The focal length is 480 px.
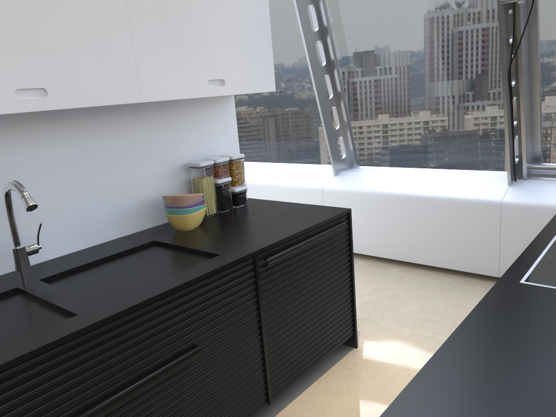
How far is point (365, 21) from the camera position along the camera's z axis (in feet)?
12.8

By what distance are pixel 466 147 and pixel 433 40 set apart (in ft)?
2.95

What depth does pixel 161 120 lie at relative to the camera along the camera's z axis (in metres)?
2.63

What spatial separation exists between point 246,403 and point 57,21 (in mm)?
1751

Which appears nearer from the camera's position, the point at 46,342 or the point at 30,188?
the point at 46,342

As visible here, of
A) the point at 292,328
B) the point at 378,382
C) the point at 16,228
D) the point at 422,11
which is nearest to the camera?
the point at 16,228

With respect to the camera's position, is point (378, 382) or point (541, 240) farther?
point (378, 382)

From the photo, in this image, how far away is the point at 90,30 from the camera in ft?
6.31

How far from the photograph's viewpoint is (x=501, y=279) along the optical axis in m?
1.59

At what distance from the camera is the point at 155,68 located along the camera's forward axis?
217cm

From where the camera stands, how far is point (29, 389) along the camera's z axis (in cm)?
140

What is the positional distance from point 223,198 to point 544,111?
7.86 ft

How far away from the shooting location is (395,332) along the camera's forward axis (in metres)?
3.01

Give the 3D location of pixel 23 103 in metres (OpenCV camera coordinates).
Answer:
(-0.93, -0.38, 1.75)

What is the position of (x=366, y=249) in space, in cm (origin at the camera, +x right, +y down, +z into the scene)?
(78, 36, 424)

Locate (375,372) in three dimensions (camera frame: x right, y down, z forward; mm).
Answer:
(527, 889, 2606)

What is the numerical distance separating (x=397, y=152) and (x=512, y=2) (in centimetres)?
153

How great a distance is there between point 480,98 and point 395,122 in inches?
29.9

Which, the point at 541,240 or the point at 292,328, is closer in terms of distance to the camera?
the point at 541,240

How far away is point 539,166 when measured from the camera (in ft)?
11.6

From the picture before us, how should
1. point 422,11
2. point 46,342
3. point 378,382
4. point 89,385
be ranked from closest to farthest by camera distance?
point 46,342, point 89,385, point 378,382, point 422,11

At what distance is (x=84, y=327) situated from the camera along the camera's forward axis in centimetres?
150

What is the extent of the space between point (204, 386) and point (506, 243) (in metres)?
2.51
